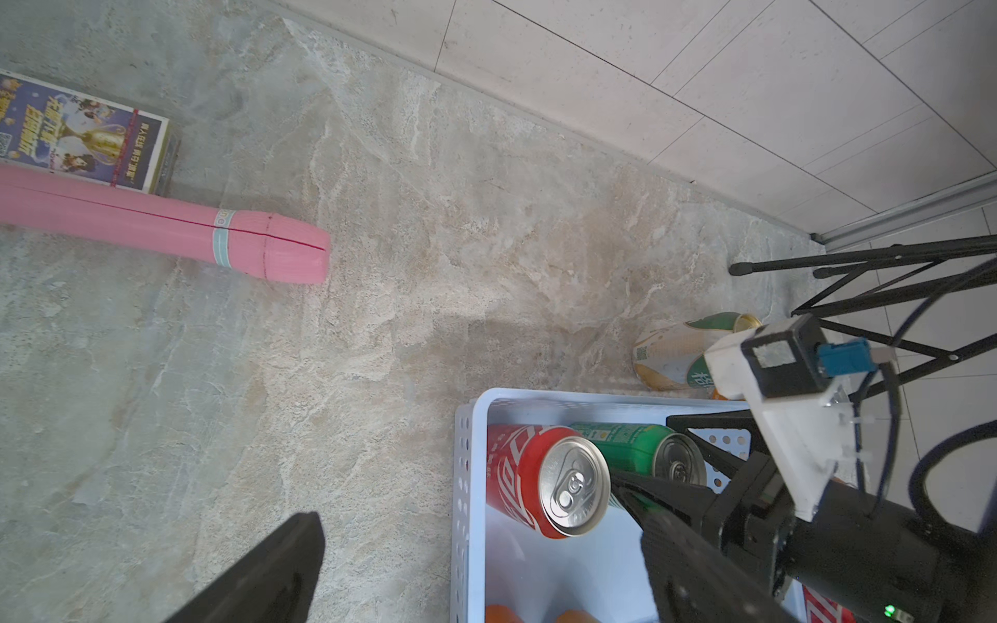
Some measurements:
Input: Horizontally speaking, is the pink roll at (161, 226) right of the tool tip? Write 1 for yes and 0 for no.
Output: 0
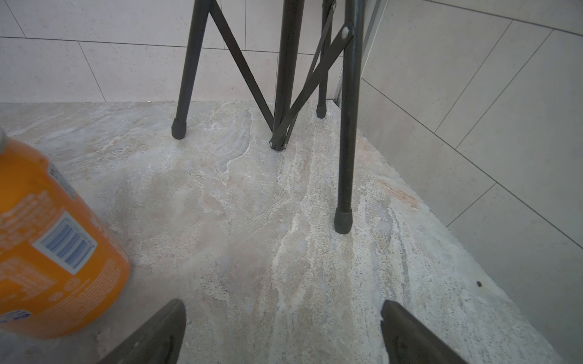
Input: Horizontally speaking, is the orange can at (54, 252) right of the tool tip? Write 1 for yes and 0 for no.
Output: 0
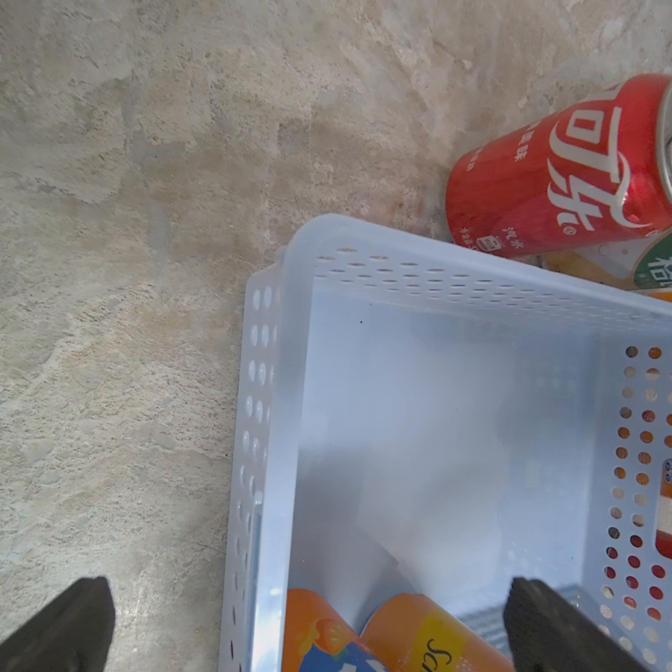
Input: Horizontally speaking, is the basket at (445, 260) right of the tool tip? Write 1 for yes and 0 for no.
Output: 1
